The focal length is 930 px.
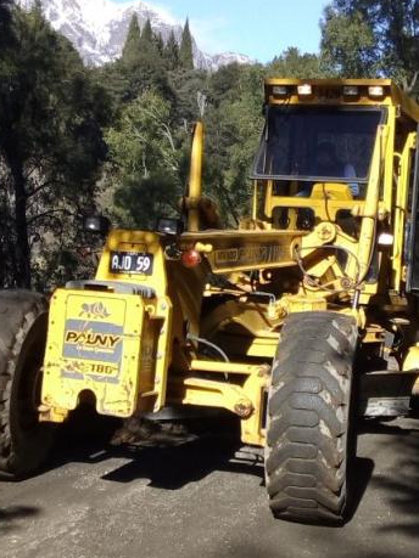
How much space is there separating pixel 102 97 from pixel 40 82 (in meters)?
1.95

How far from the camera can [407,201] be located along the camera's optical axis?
769 cm

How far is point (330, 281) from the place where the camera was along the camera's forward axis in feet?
23.8

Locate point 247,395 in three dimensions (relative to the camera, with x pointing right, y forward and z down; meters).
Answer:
(0.24, 5.88, 0.74)

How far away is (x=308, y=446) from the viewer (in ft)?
17.6

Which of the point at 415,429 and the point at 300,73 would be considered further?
the point at 300,73

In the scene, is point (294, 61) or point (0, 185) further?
point (294, 61)

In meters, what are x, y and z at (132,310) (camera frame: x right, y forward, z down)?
(-0.45, 5.43, 0.18)

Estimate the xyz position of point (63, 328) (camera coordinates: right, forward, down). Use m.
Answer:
(-0.87, 5.58, 0.30)

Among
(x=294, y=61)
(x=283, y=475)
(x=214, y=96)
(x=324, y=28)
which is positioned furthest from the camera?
(x=214, y=96)

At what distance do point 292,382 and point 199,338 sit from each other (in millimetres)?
1070

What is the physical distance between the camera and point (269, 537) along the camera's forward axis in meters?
5.54

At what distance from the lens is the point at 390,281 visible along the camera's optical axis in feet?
25.1

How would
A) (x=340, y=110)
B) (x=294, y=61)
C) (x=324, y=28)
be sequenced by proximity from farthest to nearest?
(x=294, y=61), (x=324, y=28), (x=340, y=110)

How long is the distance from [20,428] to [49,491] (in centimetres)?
50

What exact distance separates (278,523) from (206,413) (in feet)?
2.97

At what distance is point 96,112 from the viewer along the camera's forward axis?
18.5 m

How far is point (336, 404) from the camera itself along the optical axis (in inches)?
213

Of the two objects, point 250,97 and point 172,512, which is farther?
point 250,97

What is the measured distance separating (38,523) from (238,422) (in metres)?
2.69

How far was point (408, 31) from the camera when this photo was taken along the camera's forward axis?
1259 inches

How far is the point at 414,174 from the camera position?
7751 mm

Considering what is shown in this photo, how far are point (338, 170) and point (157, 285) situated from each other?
8.35 ft
